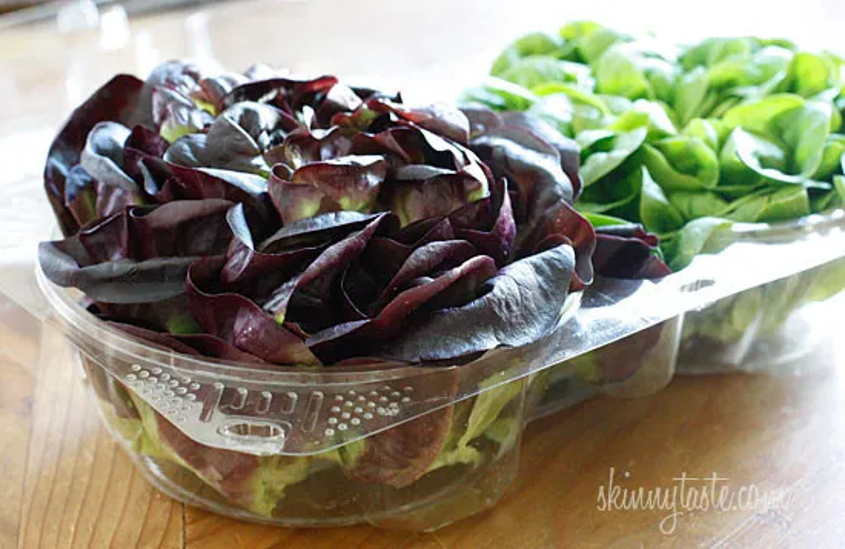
Give me the range from the camera to the plastic container rim seen at (229, 368).
[A] 229 millimeters [B] 572 millimeters [C] 904 millimeters [D] 362 millimeters
D
What is the distance between the camera and the spot at (391, 137)?
[A] 695 millimeters [B] 2267 millimeters [C] 385 millimeters [D] 1256 millimeters
C
Find the distance between the purple lettuce leaf seen at (495, 312) and the camera.
[A] 351 millimeters [B] 246 millimeters [C] 172 millimeters [D] 120 millimeters
A
